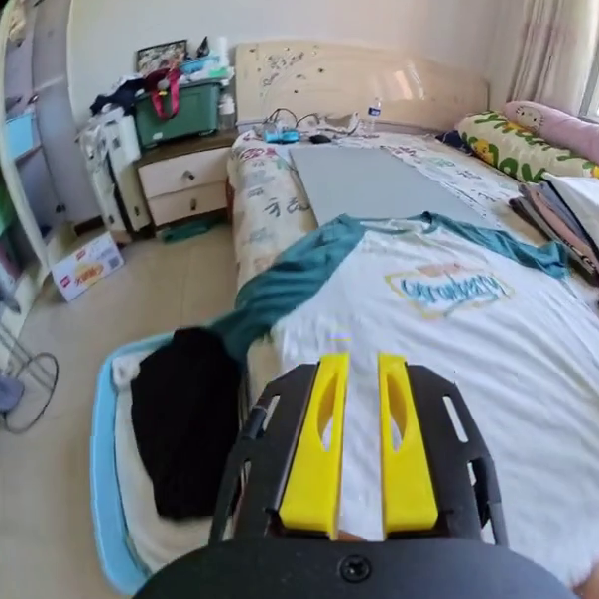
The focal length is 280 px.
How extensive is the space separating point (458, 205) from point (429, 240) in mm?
289

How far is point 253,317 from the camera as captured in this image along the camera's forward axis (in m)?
0.396

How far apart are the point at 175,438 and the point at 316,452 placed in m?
0.467

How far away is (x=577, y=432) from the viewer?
0.184 metres

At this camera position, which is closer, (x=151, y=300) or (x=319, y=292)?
(x=319, y=292)

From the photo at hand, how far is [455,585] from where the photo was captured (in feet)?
0.088

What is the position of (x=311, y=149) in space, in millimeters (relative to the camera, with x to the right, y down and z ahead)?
(28, -672, 1178)

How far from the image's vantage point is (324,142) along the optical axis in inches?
52.16

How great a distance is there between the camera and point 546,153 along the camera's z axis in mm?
935

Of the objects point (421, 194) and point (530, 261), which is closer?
point (530, 261)

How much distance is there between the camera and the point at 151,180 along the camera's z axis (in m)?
1.348

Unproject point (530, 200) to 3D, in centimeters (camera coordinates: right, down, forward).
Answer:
(67.1, -34.2, 63.7)

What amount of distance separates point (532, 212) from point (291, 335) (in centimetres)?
80.0

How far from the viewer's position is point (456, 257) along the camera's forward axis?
469 mm

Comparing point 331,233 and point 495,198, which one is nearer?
point 331,233

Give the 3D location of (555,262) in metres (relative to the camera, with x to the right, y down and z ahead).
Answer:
(0.559, -0.114, 0.449)

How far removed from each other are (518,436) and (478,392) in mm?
69

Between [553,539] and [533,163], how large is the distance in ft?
5.139

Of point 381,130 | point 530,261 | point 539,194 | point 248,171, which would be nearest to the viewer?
point 530,261

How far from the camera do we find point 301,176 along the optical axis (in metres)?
0.847

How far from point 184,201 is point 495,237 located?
4.876ft

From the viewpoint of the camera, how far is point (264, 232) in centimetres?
60.5

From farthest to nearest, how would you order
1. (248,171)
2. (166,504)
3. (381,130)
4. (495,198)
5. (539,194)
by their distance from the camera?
1. (381,130)
2. (248,171)
3. (495,198)
4. (539,194)
5. (166,504)
